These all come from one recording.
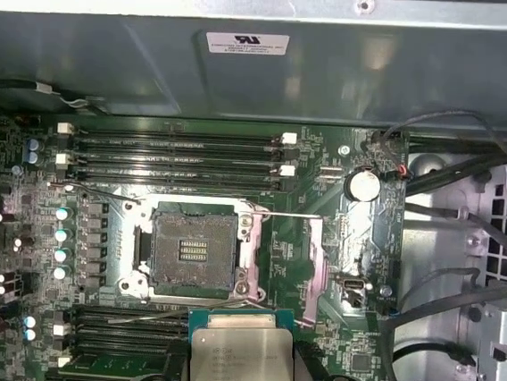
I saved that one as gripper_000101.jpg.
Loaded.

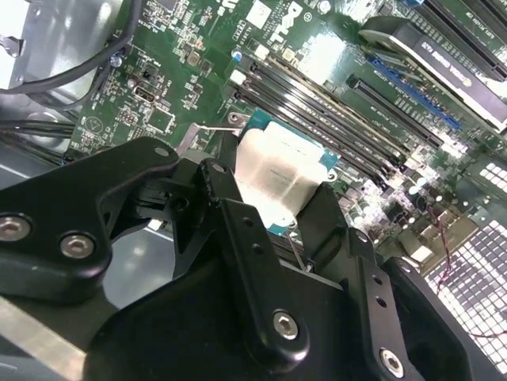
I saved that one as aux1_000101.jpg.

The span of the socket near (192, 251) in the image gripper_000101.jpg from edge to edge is 0.06 metres.
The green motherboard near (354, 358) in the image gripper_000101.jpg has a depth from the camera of 0.25 metres.
